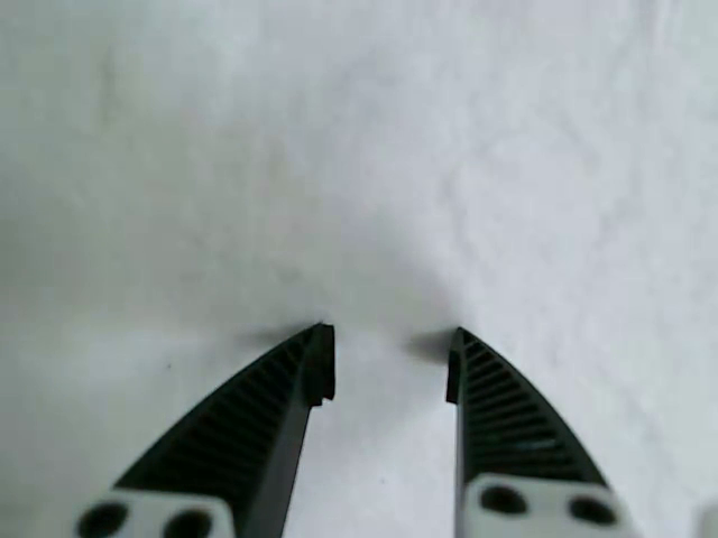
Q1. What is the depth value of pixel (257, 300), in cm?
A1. Roughly 12.4 cm.

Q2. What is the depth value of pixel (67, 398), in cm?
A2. Roughly 13.3 cm.

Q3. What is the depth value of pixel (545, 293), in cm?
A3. Roughly 12.3 cm.

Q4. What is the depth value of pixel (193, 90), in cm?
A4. Roughly 11.0 cm.

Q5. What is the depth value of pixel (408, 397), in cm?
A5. Roughly 13.1 cm.

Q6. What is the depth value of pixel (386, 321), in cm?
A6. Roughly 12.5 cm.

